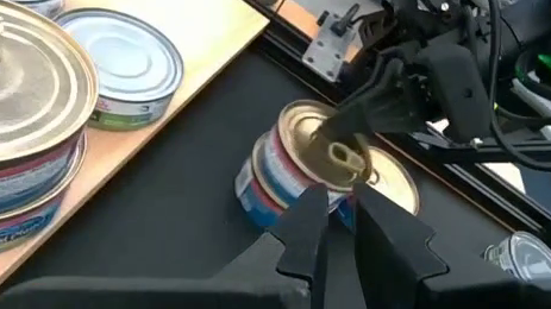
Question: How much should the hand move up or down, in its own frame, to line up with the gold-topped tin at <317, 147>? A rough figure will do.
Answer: 5 centimetres down.

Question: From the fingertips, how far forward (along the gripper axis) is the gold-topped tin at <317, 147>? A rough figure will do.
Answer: Approx. 16 centimetres.

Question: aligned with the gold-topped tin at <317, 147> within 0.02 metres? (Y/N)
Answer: N.

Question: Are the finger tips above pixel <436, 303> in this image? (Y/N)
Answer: Y.

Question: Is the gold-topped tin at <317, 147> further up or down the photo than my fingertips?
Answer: Up.

